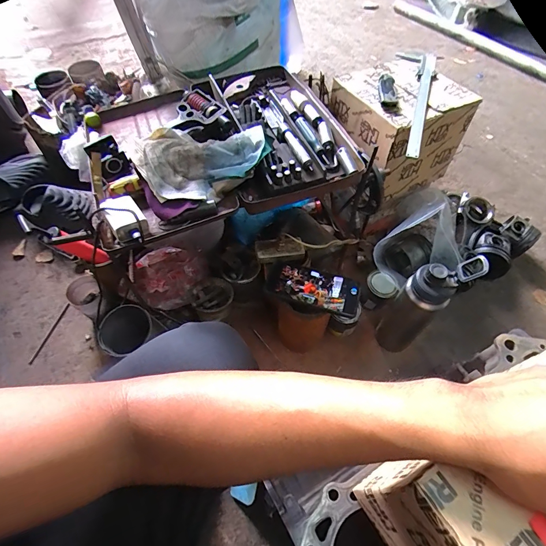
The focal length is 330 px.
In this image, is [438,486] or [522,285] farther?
[522,285]

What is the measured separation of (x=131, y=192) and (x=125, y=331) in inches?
10.14

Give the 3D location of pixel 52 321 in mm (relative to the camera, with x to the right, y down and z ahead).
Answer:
(-539, 118, 815)

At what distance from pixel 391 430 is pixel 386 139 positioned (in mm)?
573

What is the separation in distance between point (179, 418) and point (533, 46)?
6.572 feet

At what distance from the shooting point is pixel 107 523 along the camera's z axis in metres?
0.288

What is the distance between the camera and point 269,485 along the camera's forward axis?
52.8 centimetres

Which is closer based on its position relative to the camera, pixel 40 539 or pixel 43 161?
pixel 40 539

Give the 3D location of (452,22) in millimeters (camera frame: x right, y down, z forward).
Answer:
(815, -1138, 1520)

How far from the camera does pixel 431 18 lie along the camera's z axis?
1542 mm

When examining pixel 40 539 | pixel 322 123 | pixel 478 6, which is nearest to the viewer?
pixel 40 539

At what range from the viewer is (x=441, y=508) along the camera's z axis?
21.4cm

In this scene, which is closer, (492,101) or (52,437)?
(52,437)

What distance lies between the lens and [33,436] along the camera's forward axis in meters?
0.190

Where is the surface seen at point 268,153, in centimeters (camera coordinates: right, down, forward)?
(-0.7, -18.3, 50.9)

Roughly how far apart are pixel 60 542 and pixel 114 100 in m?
0.795

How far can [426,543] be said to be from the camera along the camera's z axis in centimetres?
25.4

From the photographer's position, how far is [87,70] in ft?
3.415

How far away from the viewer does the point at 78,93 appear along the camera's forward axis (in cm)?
78.8

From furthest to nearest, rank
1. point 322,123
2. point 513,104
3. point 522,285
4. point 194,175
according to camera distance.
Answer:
1. point 513,104
2. point 522,285
3. point 322,123
4. point 194,175

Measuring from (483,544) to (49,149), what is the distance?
1.259 metres

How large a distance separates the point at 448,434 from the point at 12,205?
3.921 ft

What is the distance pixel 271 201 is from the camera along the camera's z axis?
19.69 inches
